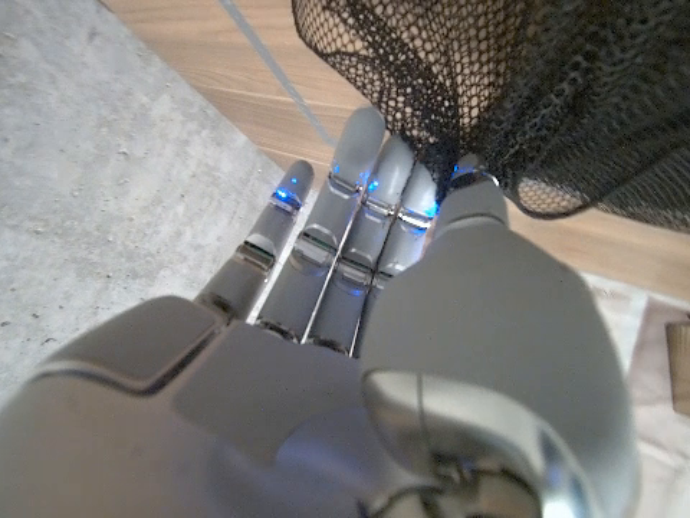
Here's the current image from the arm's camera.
Prompt: Point (214, 134) further away than point (75, 128)?
Response: Yes.

Prompt: Point (131, 297) further away than point (84, 147)?
Response: Yes.

Prompt: Point (219, 107) further away than point (615, 265)?
Response: Yes.

Prompt: distance from point (84, 147) to point (75, 128) in centimeters?
Response: Approx. 2.2 centimeters.

Prompt: Could you estimate how far point (597, 268) is from the camera in centimeters?
Response: Approx. 49.9 centimeters.

Prompt: How far would I have to move to get from point (219, 107) to point (131, 297) in a straight line in centimeters?
Response: Approx. 33.9 centimeters.

Prompt: How much is the distance from point (597, 268) to point (214, 134) in centimeters?
Response: Approx. 67.3 centimeters.

